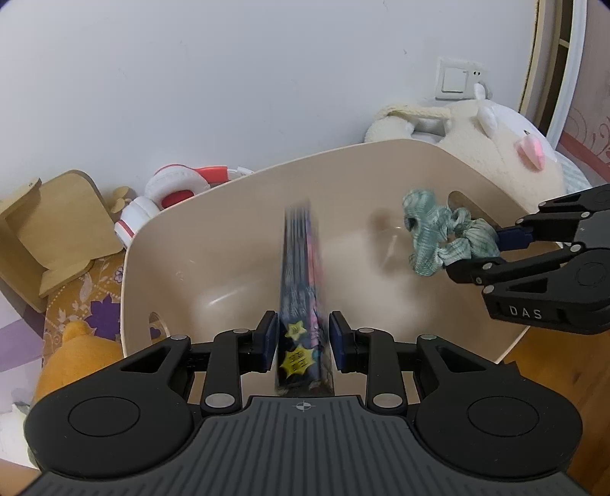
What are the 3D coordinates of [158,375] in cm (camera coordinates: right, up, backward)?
(-4.1, -3.5, -6.6)

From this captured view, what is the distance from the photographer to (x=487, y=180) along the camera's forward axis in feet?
0.691

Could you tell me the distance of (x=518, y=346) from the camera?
0.729 ft

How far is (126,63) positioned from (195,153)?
0.161m

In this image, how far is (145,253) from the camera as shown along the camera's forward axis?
0.627ft

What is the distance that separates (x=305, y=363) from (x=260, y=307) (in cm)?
16.4

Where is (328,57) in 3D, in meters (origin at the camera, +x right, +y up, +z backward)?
(0.033, 0.266, -0.326)

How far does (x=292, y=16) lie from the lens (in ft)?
0.874

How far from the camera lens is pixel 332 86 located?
0.360 m

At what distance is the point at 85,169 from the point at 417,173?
0.408m

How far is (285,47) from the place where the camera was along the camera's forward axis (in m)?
0.296

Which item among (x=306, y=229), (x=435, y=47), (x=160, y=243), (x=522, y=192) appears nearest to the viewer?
(x=306, y=229)

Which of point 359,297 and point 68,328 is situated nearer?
point 68,328

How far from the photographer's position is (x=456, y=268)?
0.597 feet

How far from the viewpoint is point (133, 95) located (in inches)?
10.13

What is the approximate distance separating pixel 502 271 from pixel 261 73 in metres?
0.340

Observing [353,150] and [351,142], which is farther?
[351,142]

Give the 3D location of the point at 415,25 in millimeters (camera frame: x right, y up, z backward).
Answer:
(175, 357, -322)

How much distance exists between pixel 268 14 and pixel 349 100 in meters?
0.184

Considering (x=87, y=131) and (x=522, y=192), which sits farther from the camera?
(x=87, y=131)

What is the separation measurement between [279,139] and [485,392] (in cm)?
39.7

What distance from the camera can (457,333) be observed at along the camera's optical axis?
0.756ft

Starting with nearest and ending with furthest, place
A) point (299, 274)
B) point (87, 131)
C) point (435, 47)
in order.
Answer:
1. point (299, 274)
2. point (87, 131)
3. point (435, 47)
